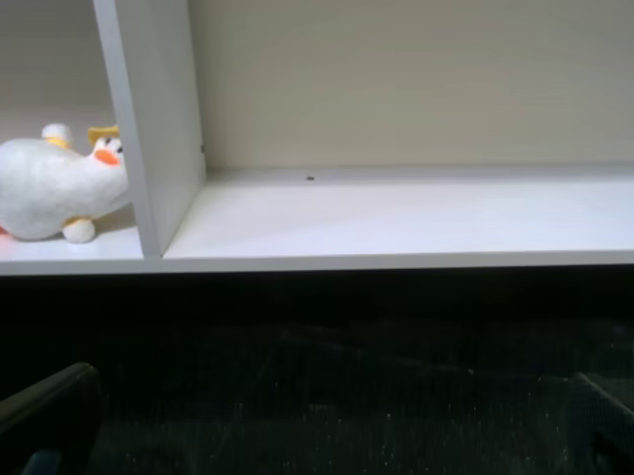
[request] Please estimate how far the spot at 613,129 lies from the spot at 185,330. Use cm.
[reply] roughly 50.4 centimeters
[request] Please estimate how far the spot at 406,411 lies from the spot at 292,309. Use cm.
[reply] roughly 14.4 centimeters
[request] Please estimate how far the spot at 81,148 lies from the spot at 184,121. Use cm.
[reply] roughly 9.1 centimeters
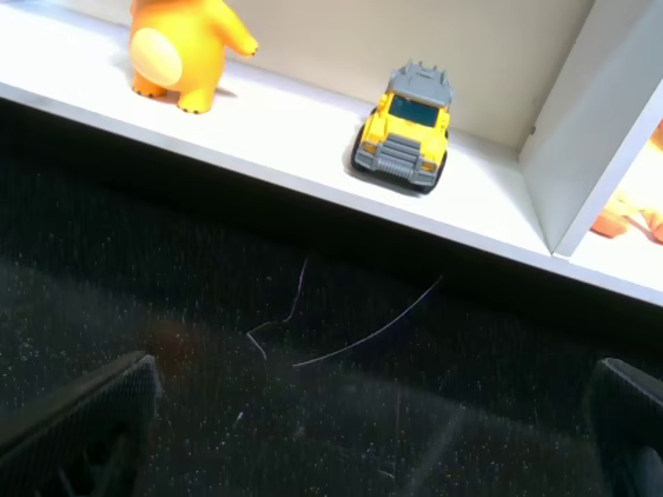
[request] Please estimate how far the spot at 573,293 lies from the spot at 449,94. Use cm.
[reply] roughly 25.2 centimeters
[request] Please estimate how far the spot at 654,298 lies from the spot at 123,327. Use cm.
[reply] roughly 34.9 centimeters
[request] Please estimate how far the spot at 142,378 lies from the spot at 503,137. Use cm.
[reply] roughly 42.9 centimeters
